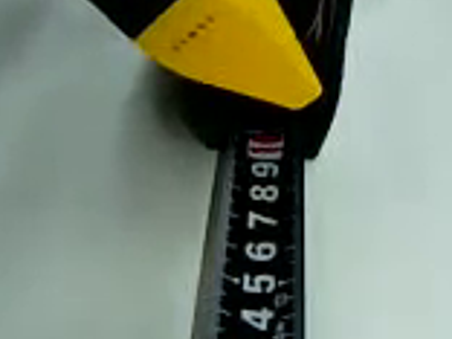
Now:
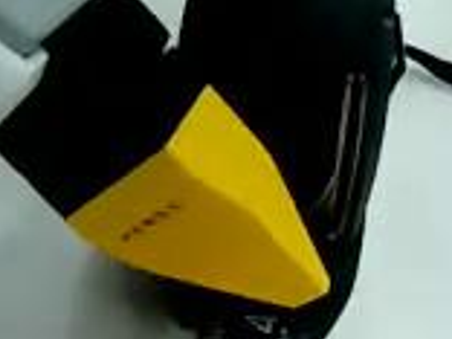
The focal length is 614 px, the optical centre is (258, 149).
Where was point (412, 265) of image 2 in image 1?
[389, 94]
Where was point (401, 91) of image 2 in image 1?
out of view
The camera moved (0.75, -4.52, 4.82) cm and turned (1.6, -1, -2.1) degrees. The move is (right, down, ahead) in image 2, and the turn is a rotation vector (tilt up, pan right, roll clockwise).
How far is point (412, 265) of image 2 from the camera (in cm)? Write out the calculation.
In image 1: (389, 94)
Lens distortion: too large to triangulate
Depth ≈ 17.0 cm
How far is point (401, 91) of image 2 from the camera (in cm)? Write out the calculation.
In image 1: out of view, so can't triangulate
Depth ≈ 22.8 cm
